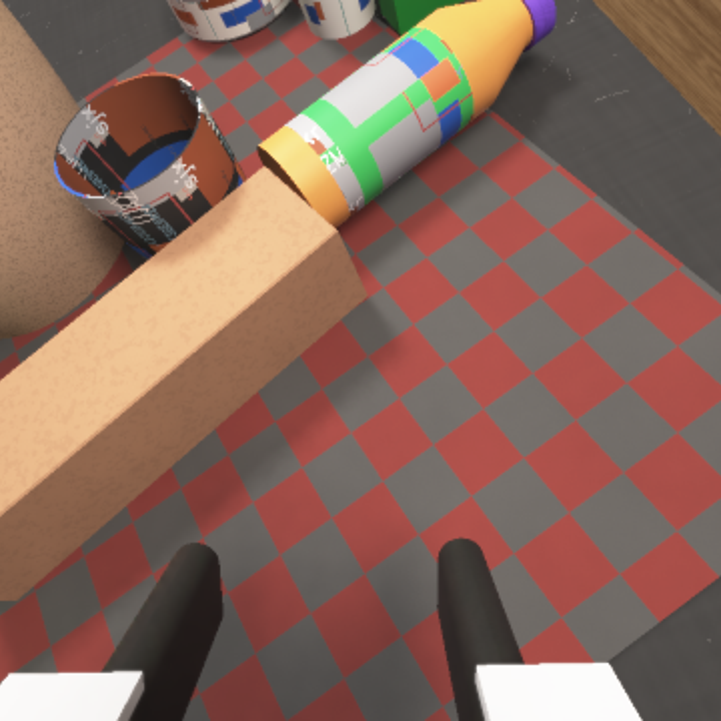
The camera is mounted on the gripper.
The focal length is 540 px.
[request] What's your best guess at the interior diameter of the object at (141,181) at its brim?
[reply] about 63mm
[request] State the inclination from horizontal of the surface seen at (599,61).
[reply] about 0°
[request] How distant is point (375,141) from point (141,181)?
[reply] about 119mm
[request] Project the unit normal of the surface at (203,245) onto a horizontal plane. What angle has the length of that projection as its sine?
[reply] about 0°
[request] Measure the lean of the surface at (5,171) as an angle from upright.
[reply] about 4°
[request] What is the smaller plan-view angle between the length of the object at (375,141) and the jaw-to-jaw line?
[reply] about 37°
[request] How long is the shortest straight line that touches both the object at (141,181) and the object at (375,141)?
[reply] about 10mm
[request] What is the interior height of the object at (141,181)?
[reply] about 69mm
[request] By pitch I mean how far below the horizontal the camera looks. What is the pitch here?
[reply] about 62°
